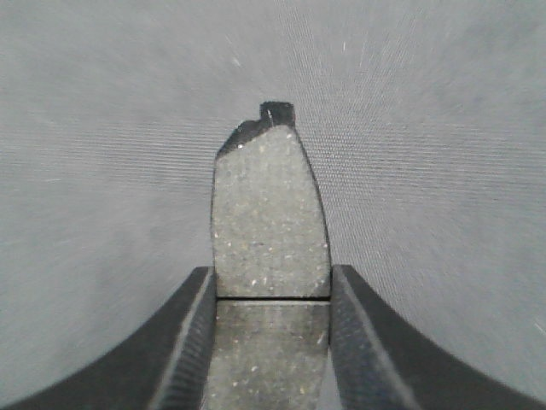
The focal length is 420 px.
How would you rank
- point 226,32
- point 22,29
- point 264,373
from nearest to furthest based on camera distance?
point 264,373
point 226,32
point 22,29

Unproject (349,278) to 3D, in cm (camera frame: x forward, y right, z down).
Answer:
(10.7, 1.9, 2.2)

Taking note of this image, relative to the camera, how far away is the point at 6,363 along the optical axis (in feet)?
0.80

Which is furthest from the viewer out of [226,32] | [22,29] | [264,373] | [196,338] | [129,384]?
[22,29]

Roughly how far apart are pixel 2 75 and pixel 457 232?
31.5 centimetres

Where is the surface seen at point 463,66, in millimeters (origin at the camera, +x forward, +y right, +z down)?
(248, 111, -74)

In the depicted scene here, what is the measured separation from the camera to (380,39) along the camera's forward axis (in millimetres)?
261

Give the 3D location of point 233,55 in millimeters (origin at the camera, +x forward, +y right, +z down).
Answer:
(273, -26, -88)

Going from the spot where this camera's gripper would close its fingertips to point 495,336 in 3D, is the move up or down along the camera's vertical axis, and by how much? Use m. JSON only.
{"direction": "down", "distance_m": 0.041}

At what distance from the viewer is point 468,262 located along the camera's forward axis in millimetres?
220

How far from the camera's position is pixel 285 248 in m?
0.12

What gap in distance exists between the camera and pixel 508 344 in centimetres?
20.8

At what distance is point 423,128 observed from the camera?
9.52 inches

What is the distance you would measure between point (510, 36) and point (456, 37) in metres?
0.03

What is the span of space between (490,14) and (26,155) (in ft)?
1.00

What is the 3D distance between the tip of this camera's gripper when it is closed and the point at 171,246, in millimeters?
140

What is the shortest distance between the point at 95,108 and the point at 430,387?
10.66 inches

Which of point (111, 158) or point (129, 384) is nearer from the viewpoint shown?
point (129, 384)

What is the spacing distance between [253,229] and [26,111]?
0.795ft

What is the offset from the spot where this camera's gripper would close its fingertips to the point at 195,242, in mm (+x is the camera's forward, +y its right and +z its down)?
(125, -45, -1)

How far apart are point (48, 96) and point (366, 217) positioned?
0.23 m

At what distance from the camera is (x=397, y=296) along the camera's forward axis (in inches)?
8.71

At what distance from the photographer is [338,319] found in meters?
0.11

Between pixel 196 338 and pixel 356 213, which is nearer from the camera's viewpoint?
pixel 196 338

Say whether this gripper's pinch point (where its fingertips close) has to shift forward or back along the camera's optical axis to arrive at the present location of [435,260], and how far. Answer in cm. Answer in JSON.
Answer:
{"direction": "forward", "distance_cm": 10.3}

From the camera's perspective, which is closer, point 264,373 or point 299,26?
point 264,373

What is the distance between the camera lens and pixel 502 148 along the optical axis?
23.2 centimetres
